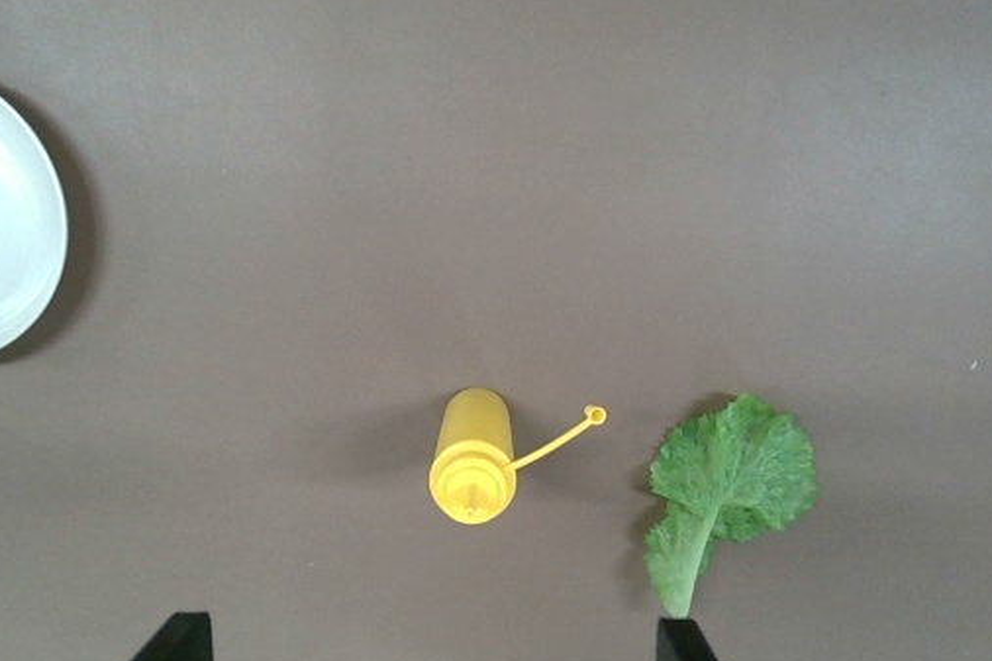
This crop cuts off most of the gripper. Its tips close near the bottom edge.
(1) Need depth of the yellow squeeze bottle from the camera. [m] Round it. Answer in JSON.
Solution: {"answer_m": 0.40}
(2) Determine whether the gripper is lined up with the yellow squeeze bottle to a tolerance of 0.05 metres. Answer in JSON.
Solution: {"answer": true}
